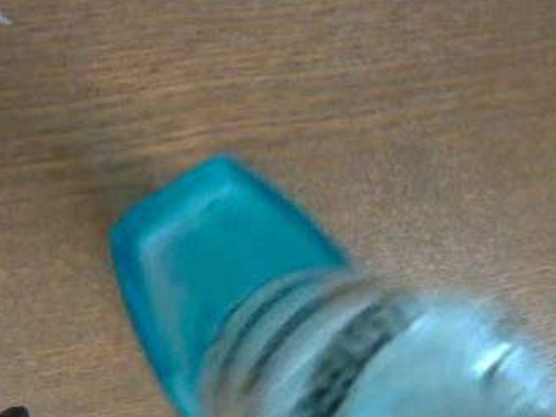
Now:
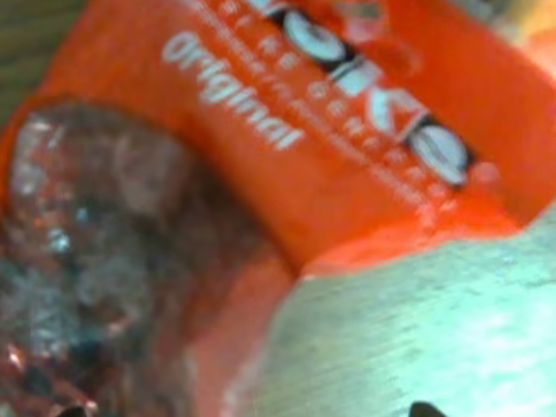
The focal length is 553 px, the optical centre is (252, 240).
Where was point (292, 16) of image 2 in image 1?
out of view
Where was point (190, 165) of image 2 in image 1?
out of view
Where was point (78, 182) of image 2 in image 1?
out of view
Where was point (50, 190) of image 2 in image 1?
out of view
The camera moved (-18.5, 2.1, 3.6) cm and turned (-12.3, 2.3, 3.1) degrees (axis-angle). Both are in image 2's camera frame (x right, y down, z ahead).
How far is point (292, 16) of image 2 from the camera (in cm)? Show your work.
In image 1: out of view, so can't triangulate
Depth: about 10.9 cm
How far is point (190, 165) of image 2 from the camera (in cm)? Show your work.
In image 1: out of view, so can't triangulate
Depth: about 11.0 cm
